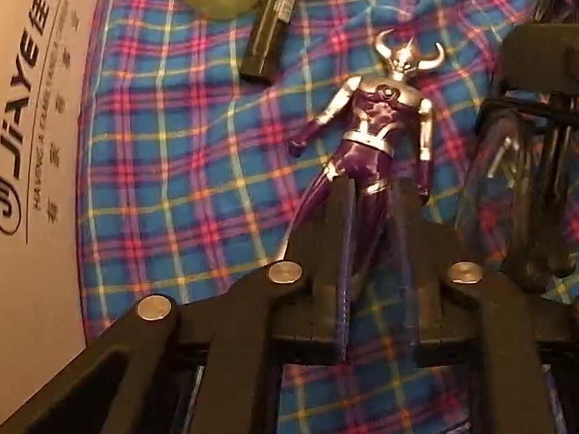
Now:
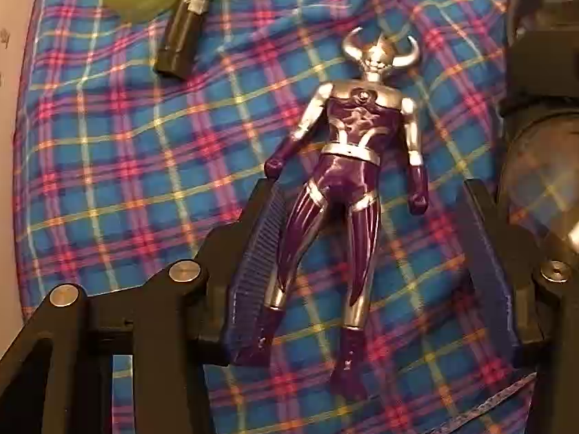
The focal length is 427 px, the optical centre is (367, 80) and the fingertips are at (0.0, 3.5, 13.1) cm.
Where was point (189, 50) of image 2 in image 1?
[275, 55]
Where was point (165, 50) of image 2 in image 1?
[252, 55]
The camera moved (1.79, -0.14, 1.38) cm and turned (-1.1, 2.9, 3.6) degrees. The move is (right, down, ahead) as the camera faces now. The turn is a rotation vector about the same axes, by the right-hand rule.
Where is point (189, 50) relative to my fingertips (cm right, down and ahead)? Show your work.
Same point in image 1: (275, 55)
Lens distortion: too large to triangulate
Estimated depth: about 14.3 cm
Right of the camera: about -6.4 cm
Down from the camera: about -1.1 cm
Offset = (right, down, depth) - fingertips = (-6.4, -1.1, 14.3) - (0.0, 3.5, 13.1) = (-6.4, -4.6, 1.2) cm
Between the fingers? no
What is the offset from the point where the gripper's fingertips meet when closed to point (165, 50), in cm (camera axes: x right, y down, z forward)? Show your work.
Same point in image 1: (252, 55)
Lens distortion: too large to triangulate
Estimated depth: about 13.9 cm
Right of the camera: about -7.2 cm
Down from the camera: about -1.0 cm
Offset = (right, down, depth) - fingertips = (-7.2, -1.0, 13.9) - (0.0, 3.5, 13.1) = (-7.2, -4.5, 0.8) cm
Between the fingers? no
